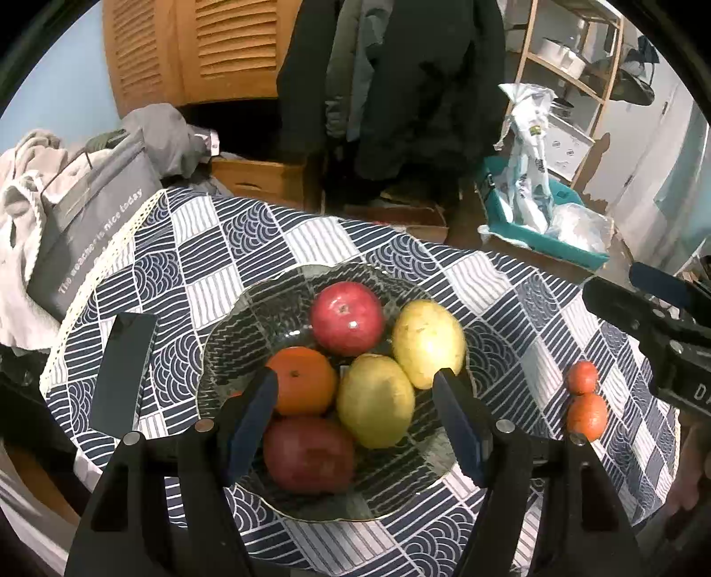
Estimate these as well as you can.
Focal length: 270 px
<question>What is the distance between the camera and the dark phone at pixel [125, 364]?
[a] 40.5 cm
[b] 22.5 cm</question>
<answer>[b]</answer>
<question>How far away does the spot at pixel [234, 229] sit from the point where this was shot?
[a] 34.4 cm
[b] 64.4 cm
[c] 120.5 cm</question>
<answer>[a]</answer>
<question>Work out how far the dark red fruit at pixel [309, 455] is from the spot at pixel [569, 391].
[a] 32.9 cm
[b] 22.4 cm</question>
<answer>[a]</answer>
<question>The red apple at pixel [347, 317] and the spot at pixel [517, 292]: how much farther off is the second one?
[a] 41.1 cm
[b] 7.9 cm
[c] 23.7 cm
[d] 13.7 cm</question>
<answer>[b]</answer>
<question>What's the camera's distance to the dark red fruit at pixel [309, 455]?
[a] 16.6 cm
[b] 9.9 cm</question>
<answer>[a]</answer>
<question>Give me the depth of the spot at pixel [262, 153].
[a] 36.0 cm
[b] 51.3 cm
[c] 73.1 cm</question>
<answer>[c]</answer>
<question>What's the distance from my viewpoint to the spot at pixel [223, 191]?
[a] 75.2 cm
[b] 162.7 cm
[c] 34.8 cm
[d] 16.1 cm</question>
<answer>[a]</answer>
<question>Which object has the greater depth, the spot at pixel [569, 391] or the spot at pixel [552, 310]?
[a] the spot at pixel [552, 310]
[b] the spot at pixel [569, 391]</question>
<answer>[a]</answer>
